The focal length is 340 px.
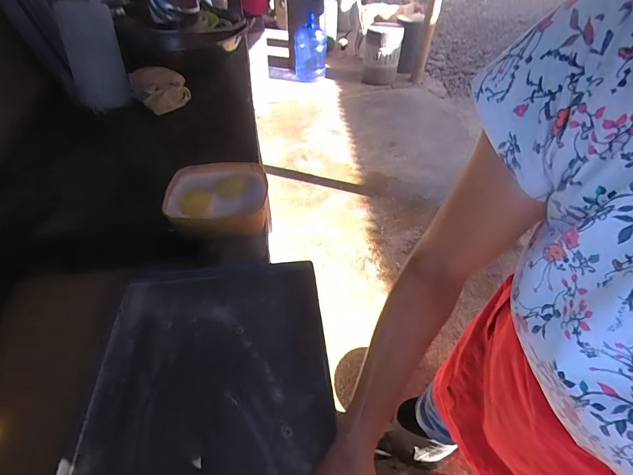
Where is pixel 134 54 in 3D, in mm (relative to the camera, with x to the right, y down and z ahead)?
(-567, -570, 1036)

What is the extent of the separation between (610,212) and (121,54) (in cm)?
122.3

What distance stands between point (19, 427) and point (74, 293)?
27.0cm

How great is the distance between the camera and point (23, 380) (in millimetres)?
553

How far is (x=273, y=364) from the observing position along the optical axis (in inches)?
19.94

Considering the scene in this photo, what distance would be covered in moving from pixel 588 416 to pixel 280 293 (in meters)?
0.45

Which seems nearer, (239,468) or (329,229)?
(239,468)

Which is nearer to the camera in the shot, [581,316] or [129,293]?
[581,316]

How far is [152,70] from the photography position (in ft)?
3.36

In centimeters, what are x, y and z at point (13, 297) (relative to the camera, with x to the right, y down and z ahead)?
(-61.0, 12.1, 66.2)

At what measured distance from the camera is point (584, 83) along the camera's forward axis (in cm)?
17.1

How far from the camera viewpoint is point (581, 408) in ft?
0.68

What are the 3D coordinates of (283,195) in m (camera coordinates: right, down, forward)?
(-0.195, -0.247, 1.968)

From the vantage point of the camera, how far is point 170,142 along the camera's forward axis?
110.6cm

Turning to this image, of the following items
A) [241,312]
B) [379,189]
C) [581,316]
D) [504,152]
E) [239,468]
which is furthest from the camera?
[379,189]

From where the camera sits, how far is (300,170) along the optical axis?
2.12 m

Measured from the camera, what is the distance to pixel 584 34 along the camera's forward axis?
0.17m

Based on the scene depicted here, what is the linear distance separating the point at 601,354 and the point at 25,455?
747mm

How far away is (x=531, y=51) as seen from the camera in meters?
0.20

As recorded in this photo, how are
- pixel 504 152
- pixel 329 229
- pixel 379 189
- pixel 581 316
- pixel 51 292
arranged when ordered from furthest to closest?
1. pixel 379 189
2. pixel 329 229
3. pixel 51 292
4. pixel 504 152
5. pixel 581 316

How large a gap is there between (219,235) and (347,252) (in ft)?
3.50

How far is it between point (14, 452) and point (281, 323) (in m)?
0.46

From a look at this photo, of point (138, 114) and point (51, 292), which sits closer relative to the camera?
point (51, 292)
